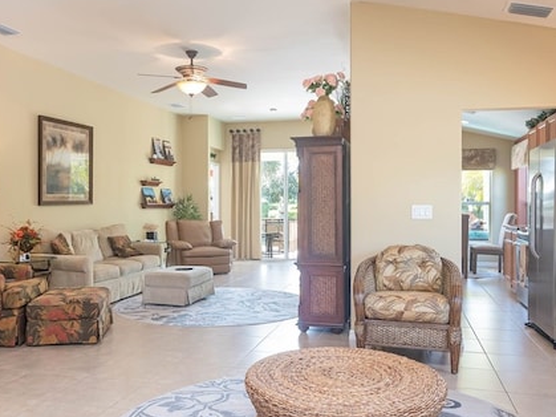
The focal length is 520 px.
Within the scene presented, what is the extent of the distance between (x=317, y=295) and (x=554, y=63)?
114 inches

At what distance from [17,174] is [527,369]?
5538mm

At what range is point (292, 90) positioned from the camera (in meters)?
8.24

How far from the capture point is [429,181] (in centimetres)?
473

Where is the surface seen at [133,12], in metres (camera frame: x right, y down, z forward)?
(-1.33, -1.80, 4.71)

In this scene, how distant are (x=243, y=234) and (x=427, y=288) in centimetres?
717

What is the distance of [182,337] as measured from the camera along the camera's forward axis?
4.85 metres

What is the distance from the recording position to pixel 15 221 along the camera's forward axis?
19.5 feet

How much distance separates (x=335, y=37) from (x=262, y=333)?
3165mm

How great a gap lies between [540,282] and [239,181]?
7.16 meters

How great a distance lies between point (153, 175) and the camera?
9386 millimetres

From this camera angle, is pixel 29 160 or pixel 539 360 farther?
pixel 29 160

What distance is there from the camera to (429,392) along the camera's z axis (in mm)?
2467

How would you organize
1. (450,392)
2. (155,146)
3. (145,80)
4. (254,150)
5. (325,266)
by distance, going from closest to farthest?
(450,392)
(325,266)
(145,80)
(155,146)
(254,150)

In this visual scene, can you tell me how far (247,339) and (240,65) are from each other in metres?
3.55

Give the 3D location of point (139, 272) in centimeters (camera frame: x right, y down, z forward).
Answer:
(-192, 89, 720)

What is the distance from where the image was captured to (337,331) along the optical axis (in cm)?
512

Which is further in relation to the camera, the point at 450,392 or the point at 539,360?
the point at 539,360

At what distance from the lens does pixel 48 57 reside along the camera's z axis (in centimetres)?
619

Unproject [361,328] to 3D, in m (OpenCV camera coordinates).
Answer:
(0.65, 0.93, 4.17)

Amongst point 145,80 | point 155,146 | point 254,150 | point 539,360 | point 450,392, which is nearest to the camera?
point 450,392

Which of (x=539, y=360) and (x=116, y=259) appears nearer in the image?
(x=539, y=360)

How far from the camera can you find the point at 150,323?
541 centimetres
